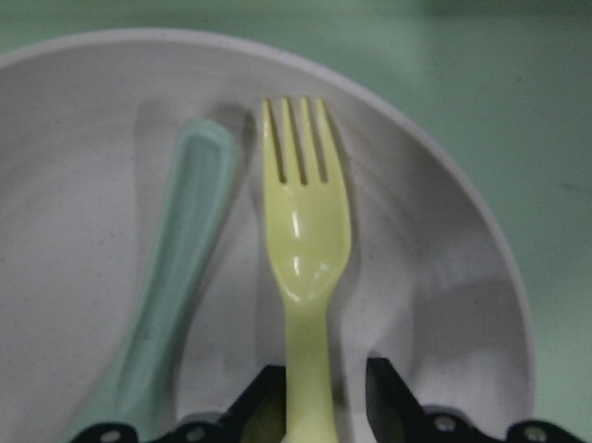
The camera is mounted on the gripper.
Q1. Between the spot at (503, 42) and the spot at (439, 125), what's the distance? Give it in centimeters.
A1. ~3.1 cm.

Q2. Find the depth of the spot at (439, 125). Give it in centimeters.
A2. ~14.3 cm.

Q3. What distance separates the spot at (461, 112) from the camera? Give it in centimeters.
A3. ~14.3 cm.

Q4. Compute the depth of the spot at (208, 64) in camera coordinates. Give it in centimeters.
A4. ~12.2 cm.

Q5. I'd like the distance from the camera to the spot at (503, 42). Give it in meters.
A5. ~0.140 m.

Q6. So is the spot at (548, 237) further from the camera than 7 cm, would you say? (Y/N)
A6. Y.

